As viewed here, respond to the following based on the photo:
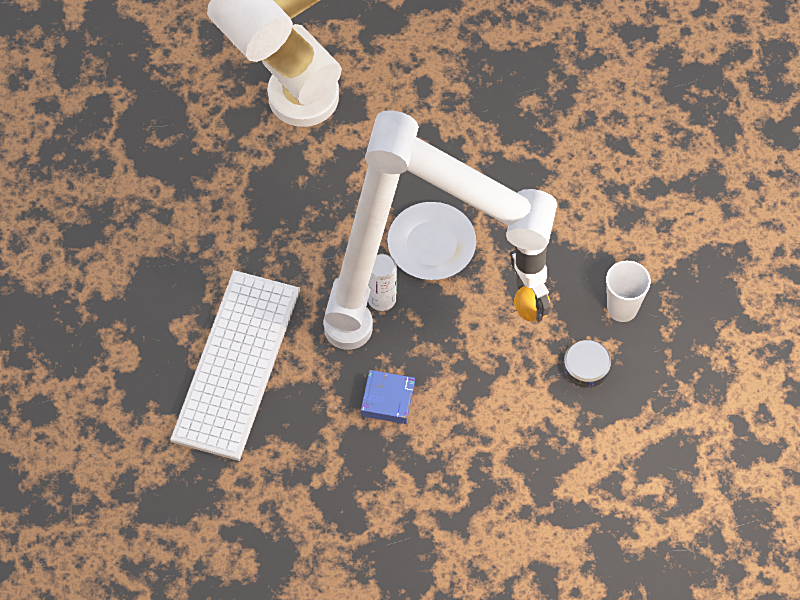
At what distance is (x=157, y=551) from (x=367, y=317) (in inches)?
22.57

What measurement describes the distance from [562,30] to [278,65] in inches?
24.85

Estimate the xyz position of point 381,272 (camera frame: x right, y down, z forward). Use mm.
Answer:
(-33, -49, 3834)

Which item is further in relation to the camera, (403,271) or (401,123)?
(403,271)

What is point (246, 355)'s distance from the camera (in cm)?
388.7

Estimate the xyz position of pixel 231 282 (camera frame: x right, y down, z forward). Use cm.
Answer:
(-31.3, -3.2, 395.8)

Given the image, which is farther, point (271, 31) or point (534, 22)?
point (534, 22)

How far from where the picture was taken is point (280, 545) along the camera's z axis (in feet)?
12.268

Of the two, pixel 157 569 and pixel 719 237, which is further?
pixel 719 237

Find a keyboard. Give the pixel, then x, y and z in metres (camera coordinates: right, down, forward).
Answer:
(235,365), at (-0.299, 0.119, 3.878)

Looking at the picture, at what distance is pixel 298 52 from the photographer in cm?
393.2

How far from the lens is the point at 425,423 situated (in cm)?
384.6

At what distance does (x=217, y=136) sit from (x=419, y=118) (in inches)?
15.44

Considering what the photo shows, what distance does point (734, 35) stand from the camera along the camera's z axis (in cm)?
422.9

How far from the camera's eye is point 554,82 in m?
4.177

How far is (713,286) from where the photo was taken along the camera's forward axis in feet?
13.040

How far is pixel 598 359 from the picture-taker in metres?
3.867

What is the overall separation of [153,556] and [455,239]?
82.6cm
